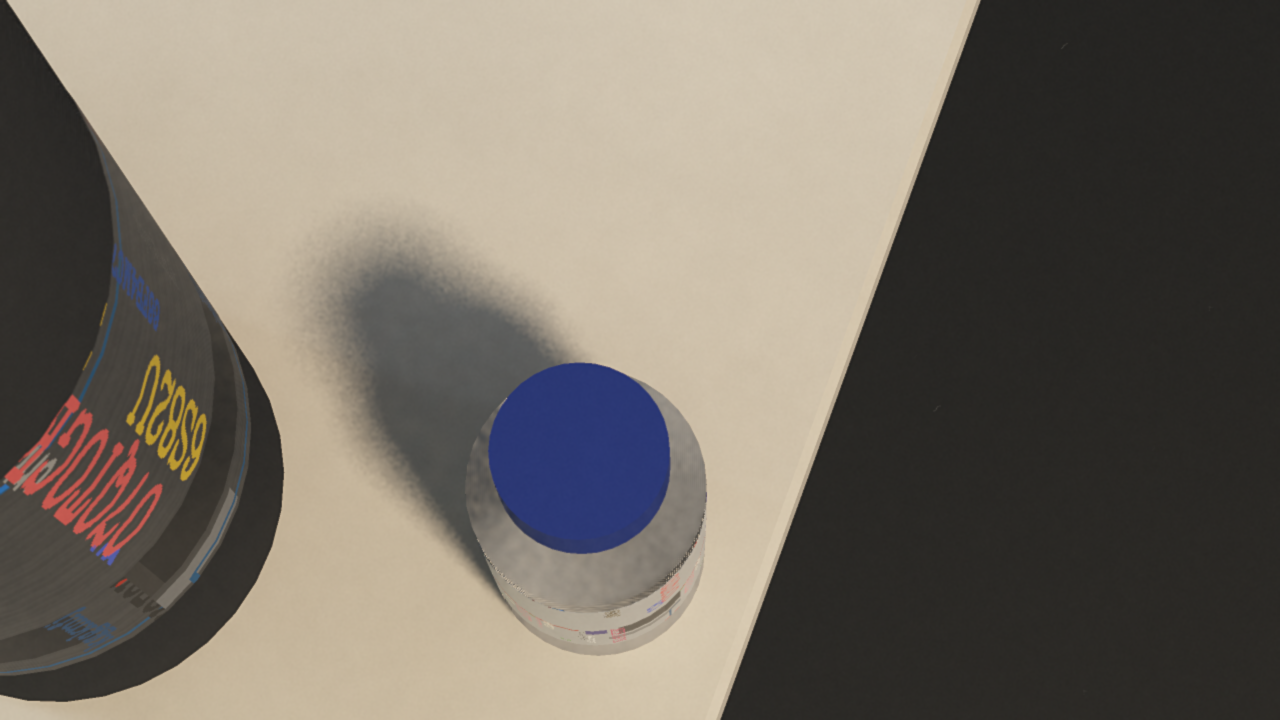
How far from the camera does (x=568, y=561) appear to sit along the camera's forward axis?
1.397ft

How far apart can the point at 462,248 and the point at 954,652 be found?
82.5 cm

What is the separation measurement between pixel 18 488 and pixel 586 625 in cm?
13.2

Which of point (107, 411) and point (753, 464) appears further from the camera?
point (753, 464)

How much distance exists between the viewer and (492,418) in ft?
1.450

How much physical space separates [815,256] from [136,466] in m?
0.172

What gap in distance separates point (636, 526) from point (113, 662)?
0.115 m

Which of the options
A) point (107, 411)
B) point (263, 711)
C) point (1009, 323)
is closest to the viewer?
point (107, 411)

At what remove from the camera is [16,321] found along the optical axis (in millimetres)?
321

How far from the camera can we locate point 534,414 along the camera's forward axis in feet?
1.364

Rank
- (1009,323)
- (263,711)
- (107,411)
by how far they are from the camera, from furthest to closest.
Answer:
1. (1009,323)
2. (263,711)
3. (107,411)

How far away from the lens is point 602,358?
0.512 metres

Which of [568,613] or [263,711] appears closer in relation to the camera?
[568,613]

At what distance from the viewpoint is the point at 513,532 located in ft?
1.402

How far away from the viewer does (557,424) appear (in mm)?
415

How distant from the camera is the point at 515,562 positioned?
432 mm

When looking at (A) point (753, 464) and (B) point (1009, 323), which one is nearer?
(A) point (753, 464)

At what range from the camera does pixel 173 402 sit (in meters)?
0.403

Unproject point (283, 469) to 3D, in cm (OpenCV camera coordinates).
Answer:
(-7.2, 2.2, 50.6)

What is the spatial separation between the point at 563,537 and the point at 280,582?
110 millimetres

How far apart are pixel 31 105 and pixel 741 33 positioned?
239mm

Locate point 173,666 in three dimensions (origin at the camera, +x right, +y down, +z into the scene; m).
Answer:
(-0.092, 0.061, 0.496)

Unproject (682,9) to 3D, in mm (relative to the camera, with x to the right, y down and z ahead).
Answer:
(9, -74, 531)
